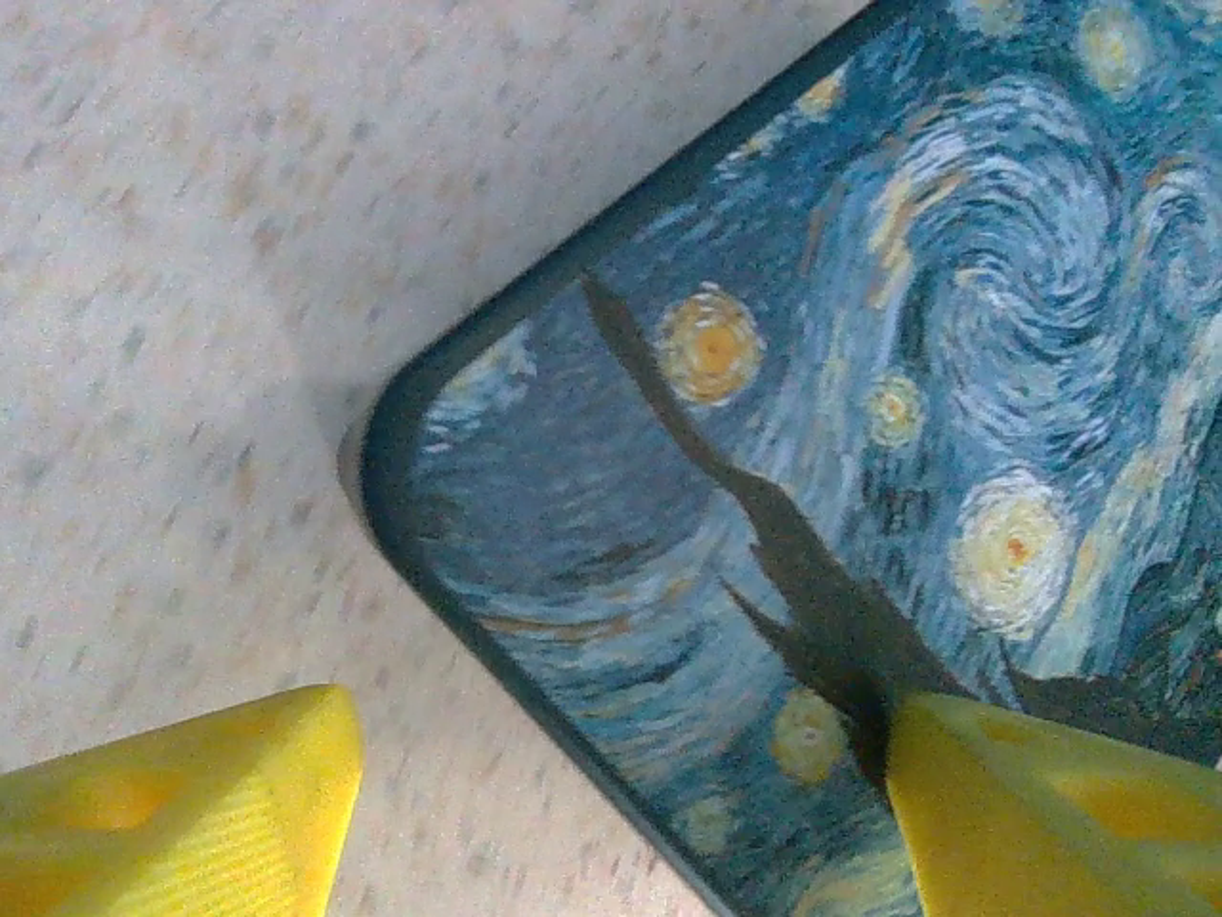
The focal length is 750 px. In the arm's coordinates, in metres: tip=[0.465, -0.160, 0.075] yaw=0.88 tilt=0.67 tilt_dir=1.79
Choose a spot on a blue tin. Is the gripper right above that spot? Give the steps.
Blue tin: pixel (917, 344)
Where the gripper would land: (621, 730)
Gap right in the picture ≈ 0.036 m
Gap up in the picture ≈ 0.049 m
Picture right, in the arm's axes = (cos(yaw), sin(yaw)) = (cos(0.88), sin(0.88)) = (0.637, 0.771)
Picture up, in the arm's axes = (-sin(yaw), cos(yaw)) = (-0.771, 0.637)
Move = gap right · picture right + gap up · picture up = 0.036 · (0.637, 0.771) + 0.049 · (-0.771, 0.637) = (-0.015, 0.059) m
Goal = tip + move = (0.465, -0.160) + (-0.015, 0.059) = (0.450, -0.101) m
Distance to move = √((-0.015)² + 0.059²) = 0.061 m
Lined up (within 0.02 m)? 0.061 ≥ 0.02, so no
